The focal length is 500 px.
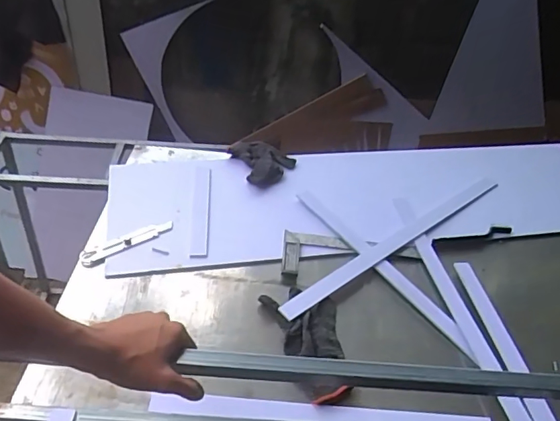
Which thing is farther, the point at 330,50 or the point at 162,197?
the point at 330,50

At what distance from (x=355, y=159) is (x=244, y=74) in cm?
74.3

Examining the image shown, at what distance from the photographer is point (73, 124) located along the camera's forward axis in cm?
164.2

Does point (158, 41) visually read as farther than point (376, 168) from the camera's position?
Yes

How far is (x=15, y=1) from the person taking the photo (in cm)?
142.8

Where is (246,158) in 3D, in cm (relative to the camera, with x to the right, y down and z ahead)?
(-6.7, -10.2, 98.3)

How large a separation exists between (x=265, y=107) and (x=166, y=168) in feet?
2.72

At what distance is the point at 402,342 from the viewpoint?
2.369ft

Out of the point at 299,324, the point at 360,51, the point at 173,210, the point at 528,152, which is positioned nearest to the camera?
the point at 299,324

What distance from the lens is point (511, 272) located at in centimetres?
83.3

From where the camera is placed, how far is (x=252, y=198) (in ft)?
3.12

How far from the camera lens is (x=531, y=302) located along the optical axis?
2.598ft

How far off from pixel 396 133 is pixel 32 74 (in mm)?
1170

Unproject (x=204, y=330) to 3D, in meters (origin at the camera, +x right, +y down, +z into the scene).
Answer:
(-0.109, 0.173, 0.721)

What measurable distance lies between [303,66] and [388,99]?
0.29 m

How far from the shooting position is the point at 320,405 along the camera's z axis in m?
0.64

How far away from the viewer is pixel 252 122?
182.2cm

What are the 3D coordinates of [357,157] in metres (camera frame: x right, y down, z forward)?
(0.163, -0.110, 1.048)

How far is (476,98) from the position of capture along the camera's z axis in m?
1.51

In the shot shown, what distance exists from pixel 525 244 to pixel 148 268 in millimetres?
646

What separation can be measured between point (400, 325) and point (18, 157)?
3.423 ft

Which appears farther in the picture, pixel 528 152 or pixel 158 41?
pixel 158 41

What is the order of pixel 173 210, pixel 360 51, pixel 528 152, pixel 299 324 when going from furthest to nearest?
pixel 360 51, pixel 528 152, pixel 173 210, pixel 299 324
